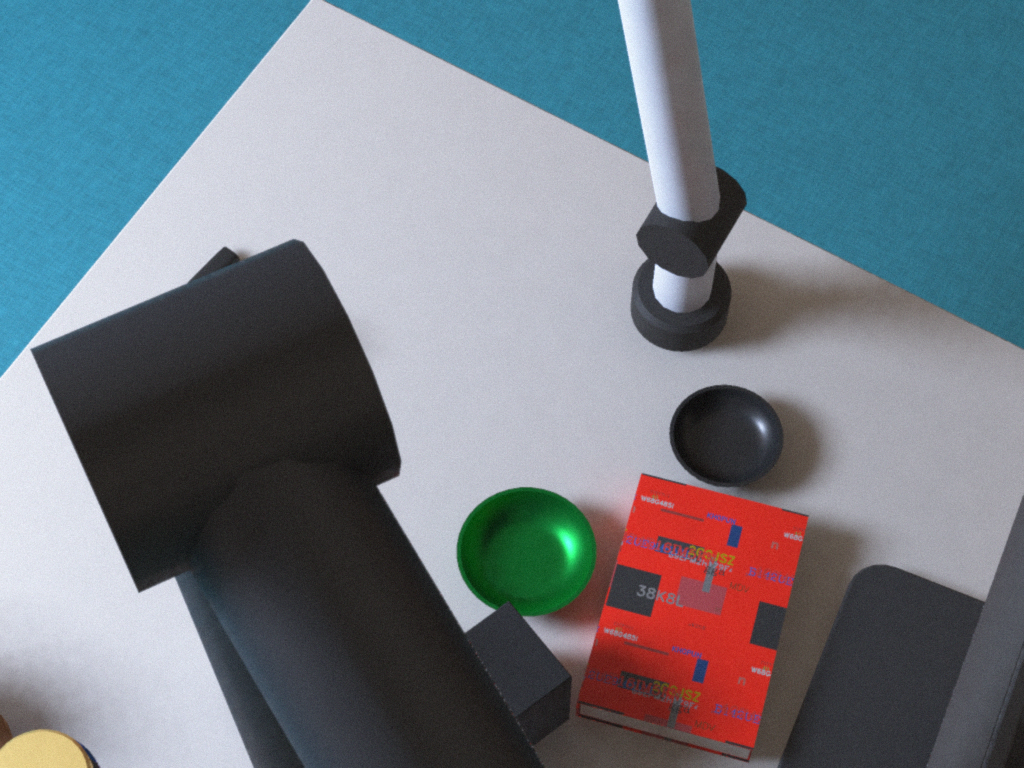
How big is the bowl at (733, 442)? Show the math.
Physical span ≈ 7.8 cm
Opposite edges: (687, 397), (765, 474)
Span in the image = √((765 - 687)² + (474 - 397)²) = 110 px
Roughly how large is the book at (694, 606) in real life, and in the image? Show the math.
Physical span ≈ 17.5 cm
Opposite edges: (661, 738), (723, 494)
Span in the image = √((723 - 661)² + (738 - 494)²) = 252 px
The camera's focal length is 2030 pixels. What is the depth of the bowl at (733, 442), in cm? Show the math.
Distance from the camera = focal length · physical span / span in the image = 2030 · 7.8 / 110 = 143.9 cm
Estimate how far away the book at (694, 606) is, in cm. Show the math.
Distance from the camera = focal length · physical span / span in the image = 2030 · 17.5 / 252 = 141.0 cm
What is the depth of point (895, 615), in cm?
138.2
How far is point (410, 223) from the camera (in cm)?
154.1
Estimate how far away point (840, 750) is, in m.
1.34
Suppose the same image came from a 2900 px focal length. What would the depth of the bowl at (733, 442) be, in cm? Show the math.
Distance from the camera = focal length · physical span / span in the image = 2900 · 7.8 / 110 = 205.6 cm
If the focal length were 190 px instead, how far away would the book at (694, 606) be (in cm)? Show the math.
Distance from the camera = focal length · physical span / span in the image = 190 · 17.5 / 252 = 13.2 cm
